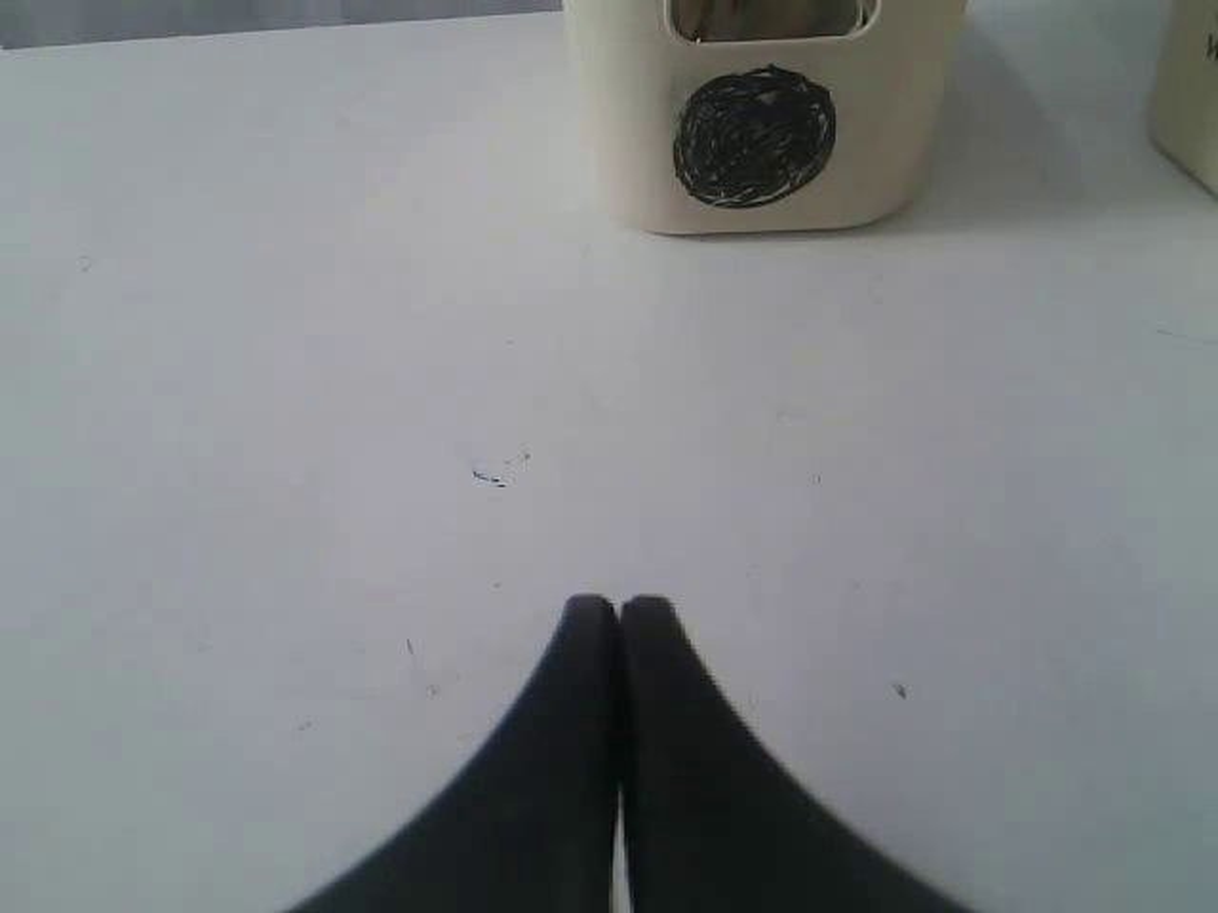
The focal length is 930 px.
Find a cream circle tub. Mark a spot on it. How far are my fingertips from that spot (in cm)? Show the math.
Where the fingertips would meet: pixel (618, 663), depth: about 12.0 cm
Cream circle tub: pixel (762, 191), depth: about 38.1 cm
Forward = object depth - fingertip depth = 38.1 - 12.0 = 26.1 cm
Right of the fingertips: about 6.2 cm
Down from the fingertips: about -12.3 cm
Distance = sqrt(forward^2 + right^2 + down^2) = sqrt(26.1^2 + 6.2^2 + (-12.3)^2) = 29.5 cm
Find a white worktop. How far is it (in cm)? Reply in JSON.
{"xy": [288, 381], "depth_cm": 34.8}
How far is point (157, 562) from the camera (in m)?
0.284
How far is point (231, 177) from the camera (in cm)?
46.8
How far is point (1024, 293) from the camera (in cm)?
36.7
